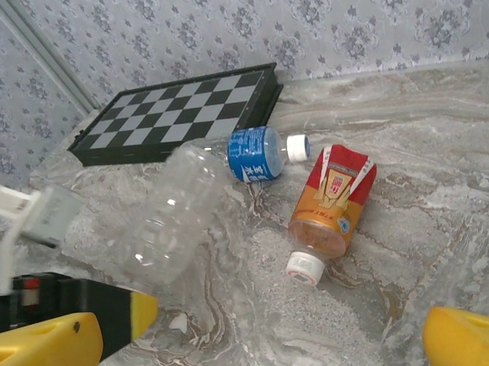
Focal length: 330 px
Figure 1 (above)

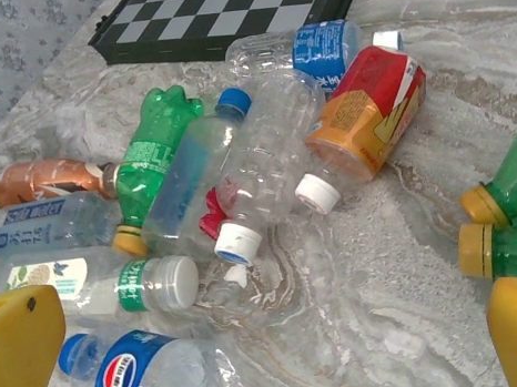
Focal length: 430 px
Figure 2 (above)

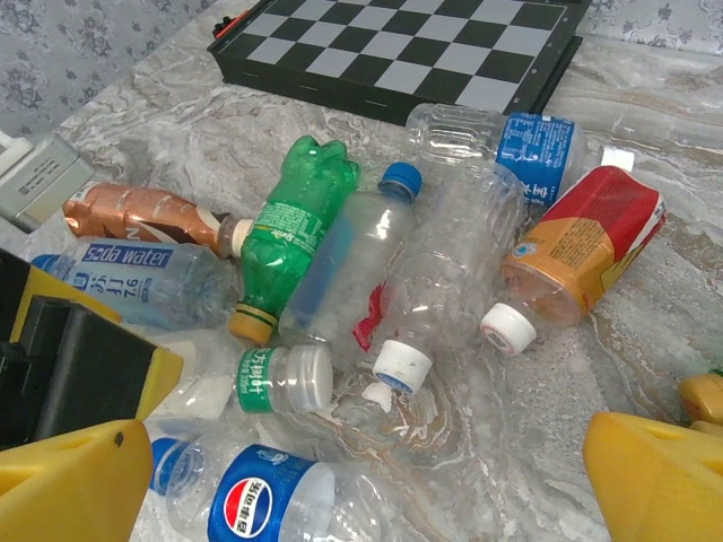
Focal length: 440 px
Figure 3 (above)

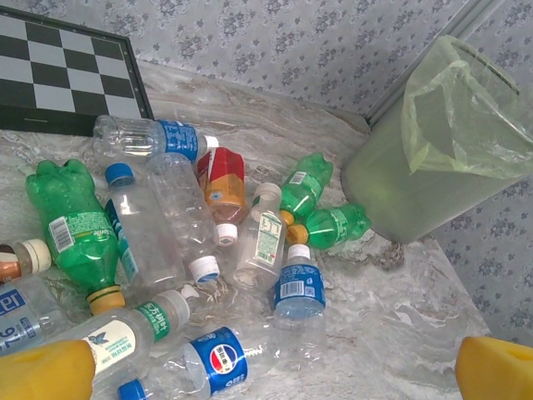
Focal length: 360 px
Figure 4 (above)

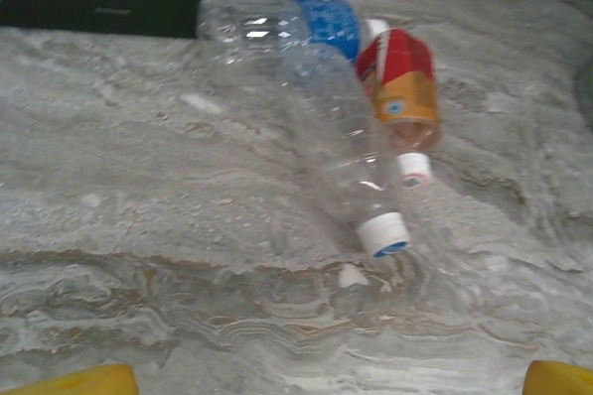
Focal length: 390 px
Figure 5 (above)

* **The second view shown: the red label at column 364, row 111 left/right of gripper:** Right
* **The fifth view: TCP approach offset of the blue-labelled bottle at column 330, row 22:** 27.6 cm
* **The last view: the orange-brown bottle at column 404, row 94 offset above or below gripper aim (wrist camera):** Up by 4.3 cm
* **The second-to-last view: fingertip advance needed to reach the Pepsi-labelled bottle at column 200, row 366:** 17.1 cm
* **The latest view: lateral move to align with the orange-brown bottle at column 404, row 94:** Right by 5.8 cm
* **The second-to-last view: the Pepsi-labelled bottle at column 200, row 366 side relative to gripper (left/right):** Left
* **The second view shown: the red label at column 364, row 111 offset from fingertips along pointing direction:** 22.0 cm
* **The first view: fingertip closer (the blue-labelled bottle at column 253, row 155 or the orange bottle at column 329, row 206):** The orange bottle
